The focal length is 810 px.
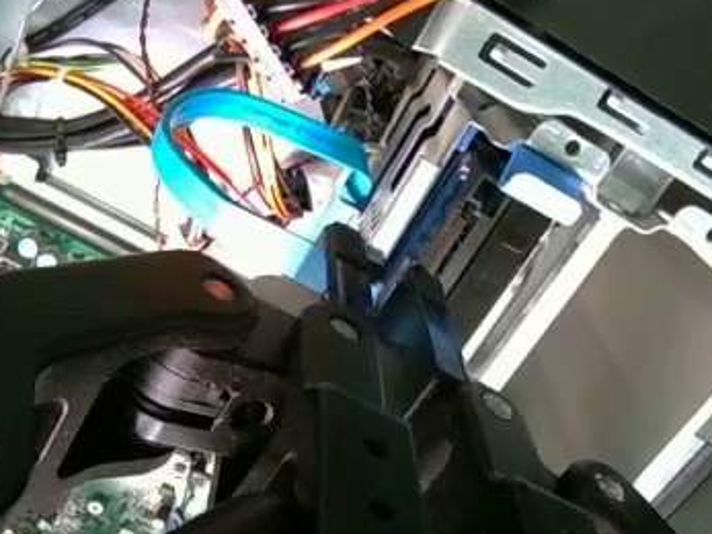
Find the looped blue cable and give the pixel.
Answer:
[255, 134]

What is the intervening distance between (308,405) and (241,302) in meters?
0.020

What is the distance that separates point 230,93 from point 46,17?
0.147 m

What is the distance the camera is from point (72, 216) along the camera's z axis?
1.080ft

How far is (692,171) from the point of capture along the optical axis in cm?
15.8

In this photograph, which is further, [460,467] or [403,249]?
[403,249]

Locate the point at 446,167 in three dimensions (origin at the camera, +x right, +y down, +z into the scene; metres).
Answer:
(0.019, -0.021, 0.180)

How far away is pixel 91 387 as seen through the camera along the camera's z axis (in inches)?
3.58

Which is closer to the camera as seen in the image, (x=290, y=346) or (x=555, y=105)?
(x=290, y=346)

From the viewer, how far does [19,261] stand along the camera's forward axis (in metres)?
0.325

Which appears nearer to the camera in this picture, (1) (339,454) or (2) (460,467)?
(1) (339,454)

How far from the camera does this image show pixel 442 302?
0.497ft

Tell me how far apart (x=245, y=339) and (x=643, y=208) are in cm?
10.4

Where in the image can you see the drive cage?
[622,165]

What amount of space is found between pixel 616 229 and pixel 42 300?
0.416 feet

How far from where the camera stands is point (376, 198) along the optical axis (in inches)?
8.97

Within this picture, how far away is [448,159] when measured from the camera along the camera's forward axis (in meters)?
0.180

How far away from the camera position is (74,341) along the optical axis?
86mm

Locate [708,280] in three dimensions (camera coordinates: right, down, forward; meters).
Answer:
(0.098, 0.004, 0.230)
